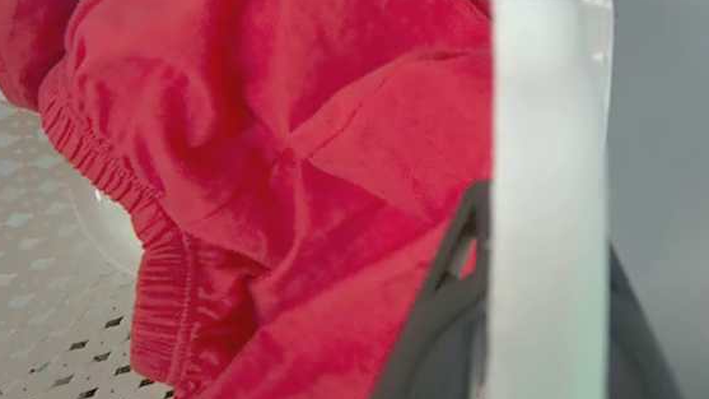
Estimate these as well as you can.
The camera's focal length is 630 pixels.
[INFO] point (199, 130) depth (from camera) (mm): 219
[INFO] farther from viewpoint point (152, 91) vs point (631, 45): point (631, 45)
[INFO] point (379, 114) observed depth (mm): 191
[INFO] camera proximity point (206, 145) vs point (418, 73): point (418, 73)
[INFO] point (283, 168) depth value (mm): 219
